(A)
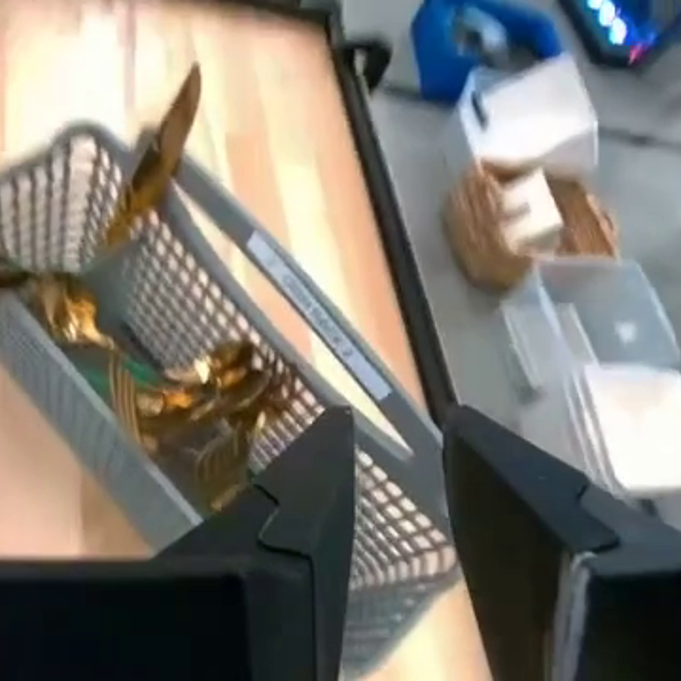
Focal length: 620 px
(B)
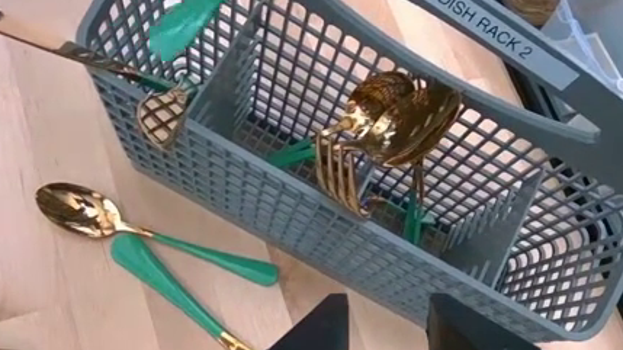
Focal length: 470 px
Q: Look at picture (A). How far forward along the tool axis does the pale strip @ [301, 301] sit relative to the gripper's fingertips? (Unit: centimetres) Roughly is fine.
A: 18 cm.
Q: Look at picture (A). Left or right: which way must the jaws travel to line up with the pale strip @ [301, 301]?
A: Left.
